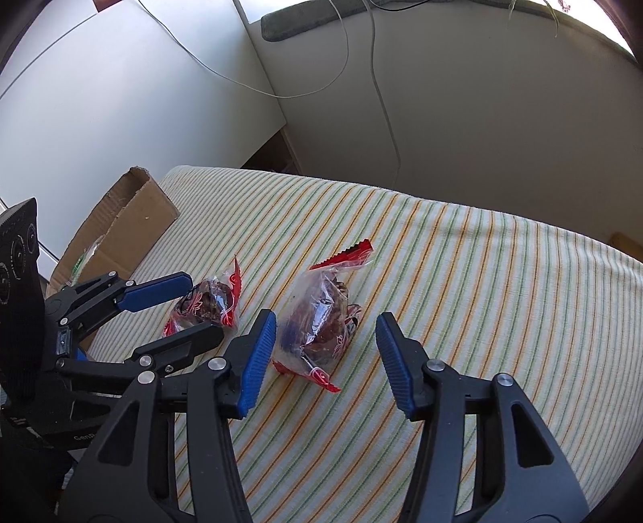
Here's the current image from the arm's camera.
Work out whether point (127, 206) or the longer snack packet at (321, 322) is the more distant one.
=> point (127, 206)
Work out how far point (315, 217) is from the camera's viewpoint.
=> 7.6in
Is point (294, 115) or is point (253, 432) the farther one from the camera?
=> point (294, 115)
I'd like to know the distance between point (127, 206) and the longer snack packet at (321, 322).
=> 9.5in
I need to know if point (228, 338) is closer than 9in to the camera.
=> yes
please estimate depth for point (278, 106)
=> 22.6in
